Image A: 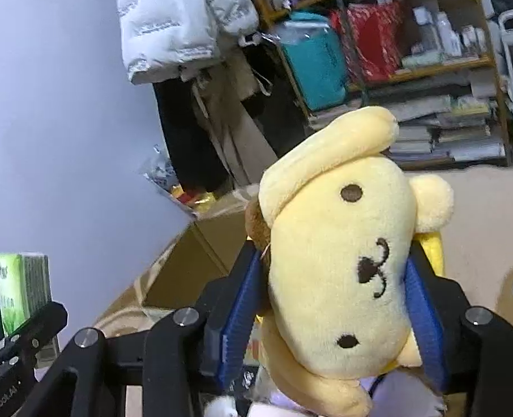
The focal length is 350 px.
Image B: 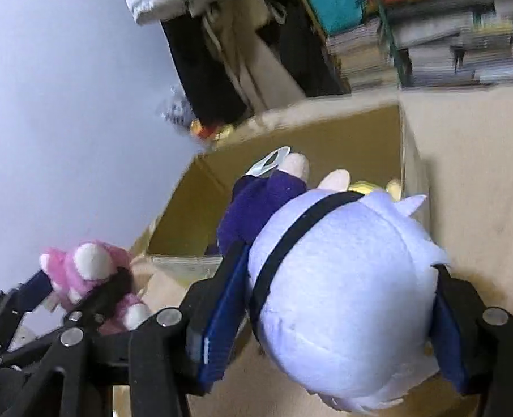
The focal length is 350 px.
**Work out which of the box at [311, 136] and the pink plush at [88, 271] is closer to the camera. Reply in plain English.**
For the box at [311, 136] versus the pink plush at [88, 271], closer to the camera is the pink plush.

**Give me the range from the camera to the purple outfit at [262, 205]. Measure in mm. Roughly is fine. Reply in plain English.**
The purple outfit at [262, 205] appears at a camera distance of 129 mm.

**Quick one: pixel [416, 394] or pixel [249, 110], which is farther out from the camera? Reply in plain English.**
Of pixel [249, 110] and pixel [416, 394], the one with the larger depth is pixel [249, 110].

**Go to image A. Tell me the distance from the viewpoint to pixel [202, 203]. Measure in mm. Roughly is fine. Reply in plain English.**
Seen from the camera, pixel [202, 203] lies at a depth of 1392 mm.

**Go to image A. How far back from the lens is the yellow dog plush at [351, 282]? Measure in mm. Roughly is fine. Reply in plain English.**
The yellow dog plush at [351, 282] appears at a camera distance of 101 mm.

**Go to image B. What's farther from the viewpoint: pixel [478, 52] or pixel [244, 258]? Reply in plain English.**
Comparing pixel [478, 52] with pixel [244, 258], the object at greater depth is pixel [478, 52].

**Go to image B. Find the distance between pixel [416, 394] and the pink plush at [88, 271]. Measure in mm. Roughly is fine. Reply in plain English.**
Between pixel [416, 394] and the pink plush at [88, 271], the distance is 235 mm.

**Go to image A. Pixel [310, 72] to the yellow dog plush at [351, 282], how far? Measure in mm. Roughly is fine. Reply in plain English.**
The estimated distance from the yellow dog plush at [351, 282] to pixel [310, 72] is 1073 mm.

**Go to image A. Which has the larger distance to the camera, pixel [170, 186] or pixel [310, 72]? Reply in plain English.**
Seen from the camera, of pixel [170, 186] and pixel [310, 72] the further one is pixel [170, 186].

